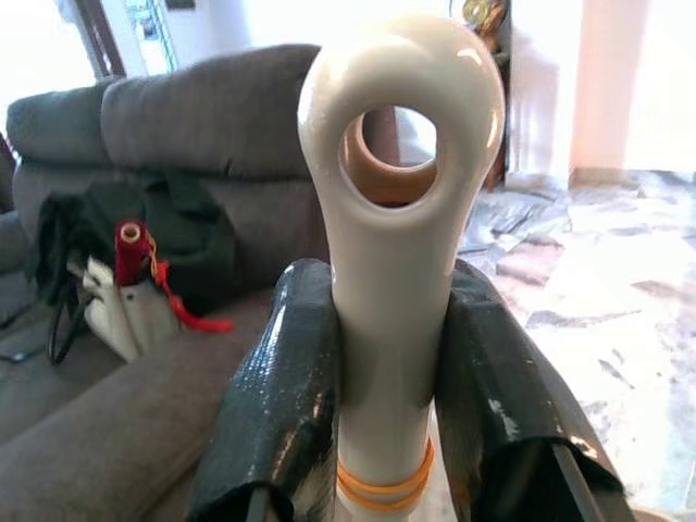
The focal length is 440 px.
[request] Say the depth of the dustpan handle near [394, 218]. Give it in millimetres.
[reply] ~62 mm
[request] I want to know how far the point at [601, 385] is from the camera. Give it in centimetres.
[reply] ~114.5 cm
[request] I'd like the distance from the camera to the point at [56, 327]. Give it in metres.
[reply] ~0.815 m
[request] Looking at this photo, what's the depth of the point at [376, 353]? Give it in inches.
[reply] ~3.0 in
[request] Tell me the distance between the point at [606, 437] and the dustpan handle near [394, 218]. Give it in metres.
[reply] ~1.181 m
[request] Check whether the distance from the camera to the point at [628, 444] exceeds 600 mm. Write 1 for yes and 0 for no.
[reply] 1
